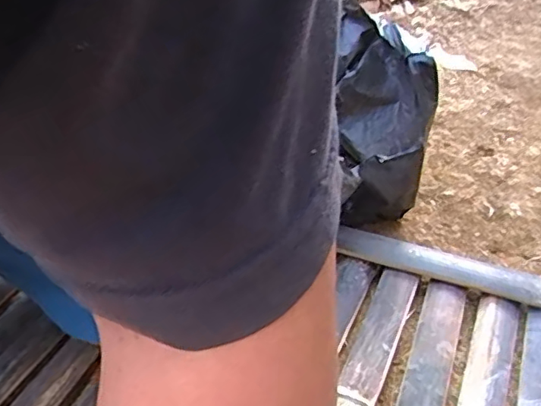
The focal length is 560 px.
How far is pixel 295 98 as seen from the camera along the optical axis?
0.486ft

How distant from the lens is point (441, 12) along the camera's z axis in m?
1.057

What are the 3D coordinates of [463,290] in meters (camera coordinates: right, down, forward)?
(0.173, 0.078, 0.486)

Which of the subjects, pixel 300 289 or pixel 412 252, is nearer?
pixel 300 289

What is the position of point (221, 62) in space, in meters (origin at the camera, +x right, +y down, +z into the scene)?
(-0.011, -0.032, 0.133)

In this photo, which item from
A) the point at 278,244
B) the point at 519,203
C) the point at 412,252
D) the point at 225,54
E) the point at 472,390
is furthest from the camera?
the point at 519,203

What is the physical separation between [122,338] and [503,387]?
0.333 meters

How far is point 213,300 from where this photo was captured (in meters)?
0.152

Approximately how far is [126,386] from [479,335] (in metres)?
0.354

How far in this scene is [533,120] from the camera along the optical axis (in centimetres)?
73.3

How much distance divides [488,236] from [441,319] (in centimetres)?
14.2

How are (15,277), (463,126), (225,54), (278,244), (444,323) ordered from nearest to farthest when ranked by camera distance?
(225,54)
(278,244)
(15,277)
(444,323)
(463,126)

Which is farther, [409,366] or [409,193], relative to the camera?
[409,193]

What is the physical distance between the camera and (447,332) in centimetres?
45.1

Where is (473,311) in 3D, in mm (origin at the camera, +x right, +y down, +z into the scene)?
(181, 97, 482)

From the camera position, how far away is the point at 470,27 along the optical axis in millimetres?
1016

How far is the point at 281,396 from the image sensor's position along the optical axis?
167 millimetres

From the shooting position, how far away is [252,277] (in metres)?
0.151

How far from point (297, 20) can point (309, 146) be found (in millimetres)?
33

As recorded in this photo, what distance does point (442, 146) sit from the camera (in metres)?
0.702

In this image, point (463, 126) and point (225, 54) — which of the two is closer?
point (225, 54)

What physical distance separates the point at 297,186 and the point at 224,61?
0.131ft

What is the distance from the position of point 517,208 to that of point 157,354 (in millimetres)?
509
